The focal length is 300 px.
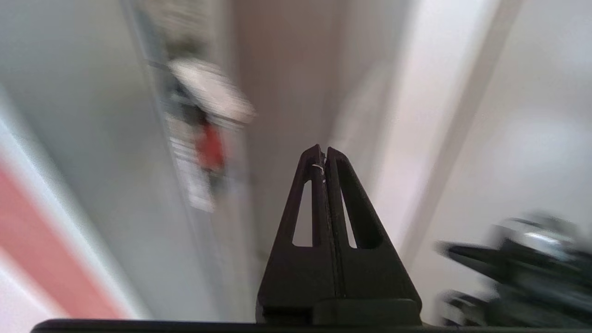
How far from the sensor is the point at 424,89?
0.660 metres

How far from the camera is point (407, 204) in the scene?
0.892m

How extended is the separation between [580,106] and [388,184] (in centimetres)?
44.7

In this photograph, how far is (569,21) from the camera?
501 mm

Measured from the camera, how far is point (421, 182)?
2.720ft

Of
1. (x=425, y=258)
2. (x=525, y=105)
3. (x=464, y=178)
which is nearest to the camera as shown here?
(x=525, y=105)

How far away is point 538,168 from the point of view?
66.6 centimetres

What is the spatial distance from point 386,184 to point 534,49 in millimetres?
463

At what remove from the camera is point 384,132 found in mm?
779

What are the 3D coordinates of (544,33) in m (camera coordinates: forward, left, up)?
(0.520, -0.435, 0.236)

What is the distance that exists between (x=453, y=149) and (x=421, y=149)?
0.246 ft

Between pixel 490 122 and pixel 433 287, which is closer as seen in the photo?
pixel 490 122

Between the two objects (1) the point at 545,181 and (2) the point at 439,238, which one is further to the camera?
(2) the point at 439,238

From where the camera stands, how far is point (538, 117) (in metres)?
0.605

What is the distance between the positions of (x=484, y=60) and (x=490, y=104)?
0.312 feet

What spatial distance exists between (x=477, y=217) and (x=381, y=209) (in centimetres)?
26.2

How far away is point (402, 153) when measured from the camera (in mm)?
800

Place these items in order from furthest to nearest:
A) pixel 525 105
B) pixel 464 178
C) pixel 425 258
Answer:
pixel 425 258, pixel 464 178, pixel 525 105

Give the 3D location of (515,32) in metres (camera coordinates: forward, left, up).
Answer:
(0.534, -0.396, 0.245)

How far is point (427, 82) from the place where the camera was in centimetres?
64.8

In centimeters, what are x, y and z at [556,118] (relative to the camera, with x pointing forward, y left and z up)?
(59.5, -52.3, 10.1)

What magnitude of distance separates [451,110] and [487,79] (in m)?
0.094
